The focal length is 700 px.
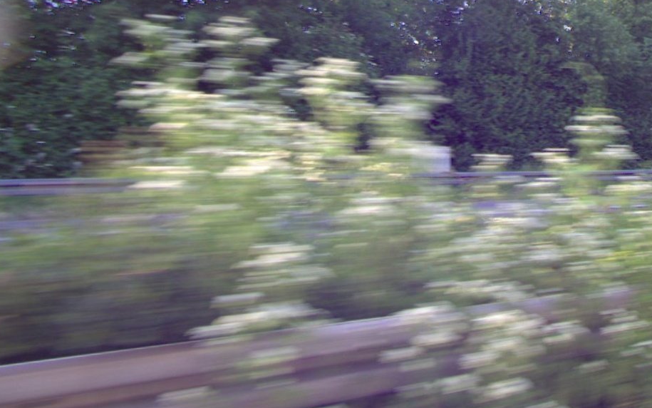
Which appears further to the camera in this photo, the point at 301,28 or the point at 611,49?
the point at 611,49

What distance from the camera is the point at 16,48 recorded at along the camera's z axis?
17.8 meters

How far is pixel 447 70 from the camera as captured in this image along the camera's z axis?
883 inches

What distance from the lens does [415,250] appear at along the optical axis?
3.18 meters

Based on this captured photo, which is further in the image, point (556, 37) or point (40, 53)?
point (556, 37)

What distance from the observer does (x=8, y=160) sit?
1713cm

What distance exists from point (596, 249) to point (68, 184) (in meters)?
2.05

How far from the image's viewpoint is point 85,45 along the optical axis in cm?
1816

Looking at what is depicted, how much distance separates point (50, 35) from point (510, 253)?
17030 millimetres

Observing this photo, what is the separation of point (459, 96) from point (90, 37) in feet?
36.1

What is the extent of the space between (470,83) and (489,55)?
1.09 metres

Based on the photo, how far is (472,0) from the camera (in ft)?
72.6

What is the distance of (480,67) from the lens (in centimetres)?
2286

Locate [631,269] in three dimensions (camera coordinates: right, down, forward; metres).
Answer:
(1.53, 0.32, 3.37)

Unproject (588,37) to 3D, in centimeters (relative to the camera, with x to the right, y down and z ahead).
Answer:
(947, -573, 2391)

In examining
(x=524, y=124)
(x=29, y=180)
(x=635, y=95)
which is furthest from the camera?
(x=635, y=95)

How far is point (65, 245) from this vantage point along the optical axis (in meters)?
4.16

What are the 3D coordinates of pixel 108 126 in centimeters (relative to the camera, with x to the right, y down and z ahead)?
(-522, -186, 1812)

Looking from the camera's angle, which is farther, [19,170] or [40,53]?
[40,53]

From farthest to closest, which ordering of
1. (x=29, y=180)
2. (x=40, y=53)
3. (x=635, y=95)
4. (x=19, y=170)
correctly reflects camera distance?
(x=635, y=95), (x=40, y=53), (x=19, y=170), (x=29, y=180)

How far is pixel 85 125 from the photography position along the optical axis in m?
17.8

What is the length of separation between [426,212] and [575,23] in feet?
76.4

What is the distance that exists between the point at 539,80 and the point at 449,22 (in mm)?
3966
